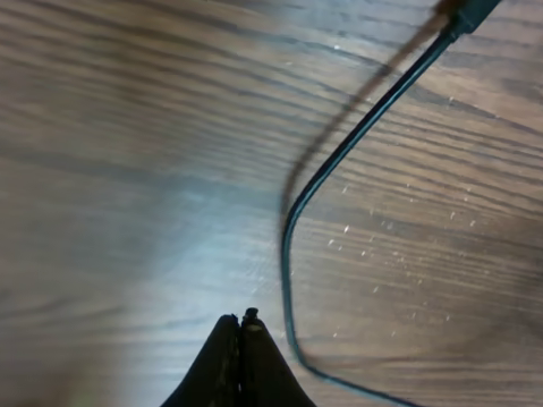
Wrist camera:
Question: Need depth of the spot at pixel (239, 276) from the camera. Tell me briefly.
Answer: 0.202 m from the camera.

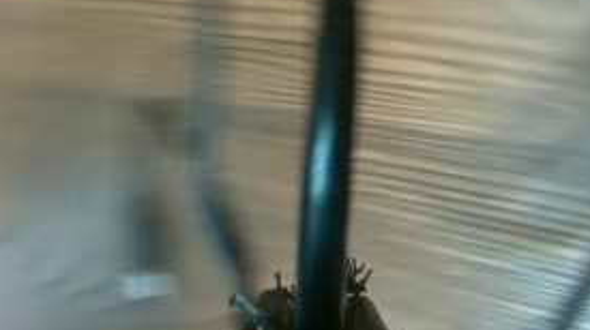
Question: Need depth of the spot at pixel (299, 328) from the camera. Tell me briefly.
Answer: 0.082 m from the camera.

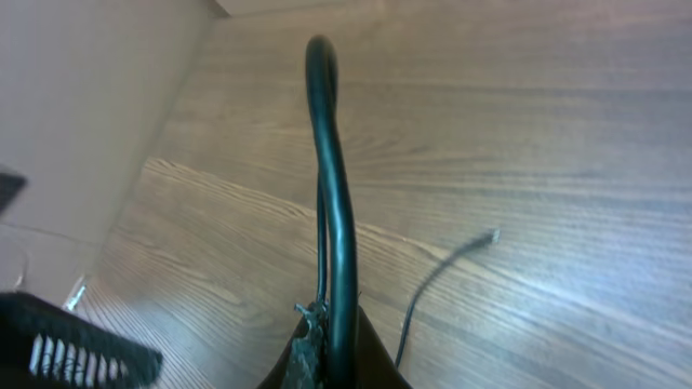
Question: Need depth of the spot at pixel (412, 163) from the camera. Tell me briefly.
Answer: 0.450 m from the camera.

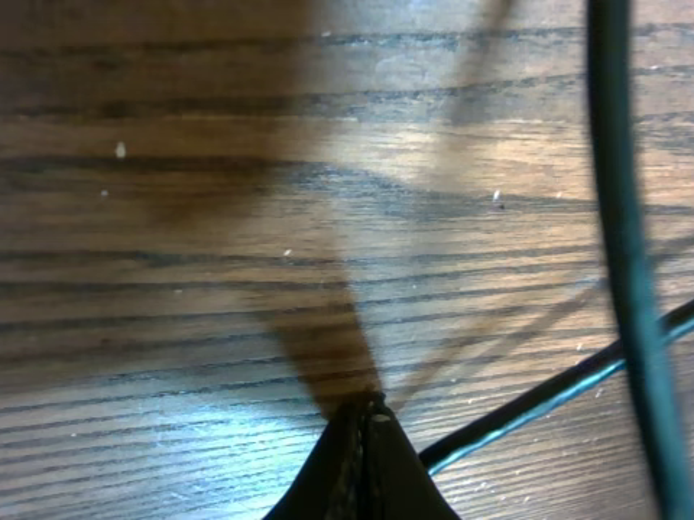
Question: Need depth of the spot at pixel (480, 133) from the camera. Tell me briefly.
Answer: 0.070 m from the camera.

